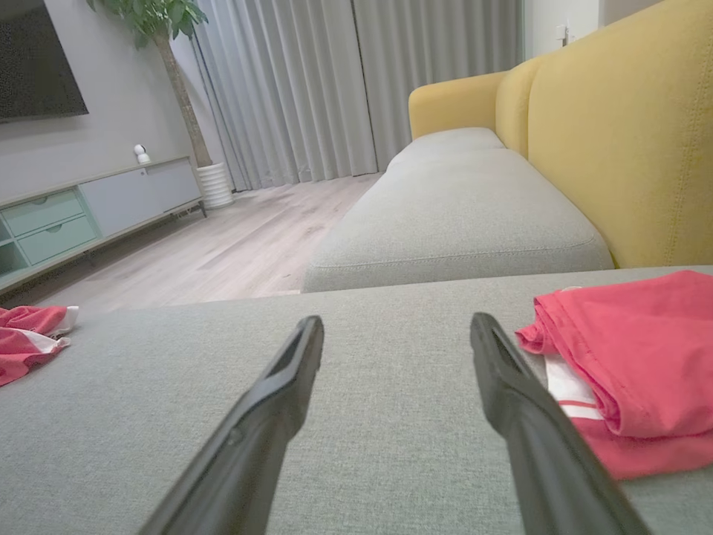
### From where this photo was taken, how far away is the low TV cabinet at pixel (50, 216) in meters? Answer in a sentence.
The low TV cabinet at pixel (50, 216) is at a depth of 2.04 m.

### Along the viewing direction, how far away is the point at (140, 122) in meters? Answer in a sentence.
The depth of the point at (140, 122) is 3.12 m.

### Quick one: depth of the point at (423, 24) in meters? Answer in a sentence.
From the lens, the point at (423, 24) is about 3.26 m away.

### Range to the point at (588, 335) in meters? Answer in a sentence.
Along the camera's viewing axis, the point at (588, 335) is 0.24 m out.

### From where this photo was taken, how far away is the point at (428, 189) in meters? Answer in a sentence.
From the viewpoint of this photo, the point at (428, 189) is 0.95 m away.

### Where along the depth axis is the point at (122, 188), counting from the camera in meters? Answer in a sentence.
From the lens, the point at (122, 188) is about 2.47 m away.

